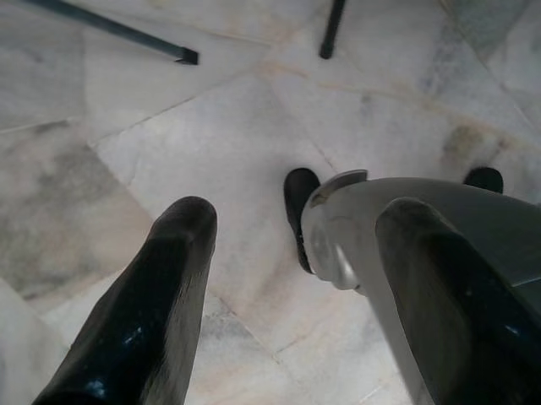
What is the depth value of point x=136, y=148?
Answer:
about 23.3in
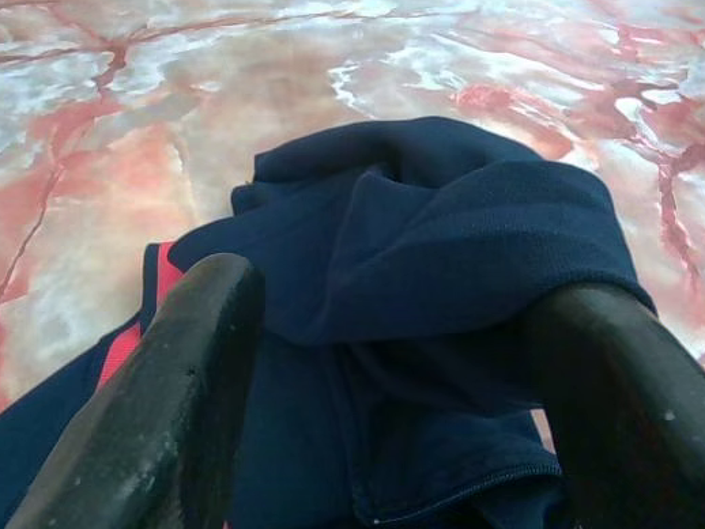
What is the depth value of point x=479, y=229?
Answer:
about 3.7in
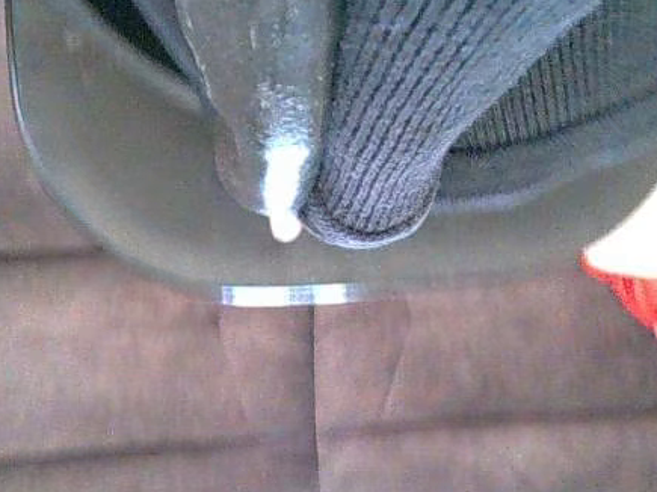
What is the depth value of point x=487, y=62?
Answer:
about 2.5in
